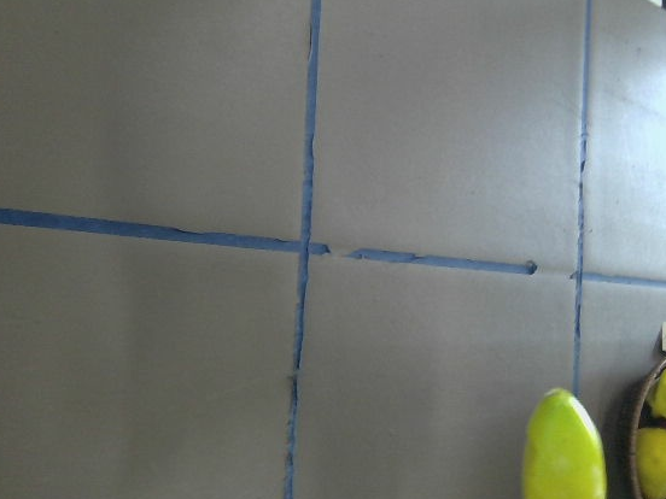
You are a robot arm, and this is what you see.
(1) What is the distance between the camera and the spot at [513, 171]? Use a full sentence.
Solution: From where the picture was taken, the spot at [513, 171] is about 66.1 cm away.
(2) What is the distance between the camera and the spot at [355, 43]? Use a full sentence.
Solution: From where the picture was taken, the spot at [355, 43] is about 53.6 cm away.
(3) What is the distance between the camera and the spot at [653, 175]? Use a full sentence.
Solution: From where the picture was taken, the spot at [653, 175] is about 85.4 cm away.
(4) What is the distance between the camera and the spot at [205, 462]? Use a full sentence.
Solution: From where the picture was taken, the spot at [205, 462] is about 42.5 cm away.
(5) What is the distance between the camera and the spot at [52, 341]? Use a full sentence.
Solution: From where the picture was taken, the spot at [52, 341] is about 37.1 cm away.
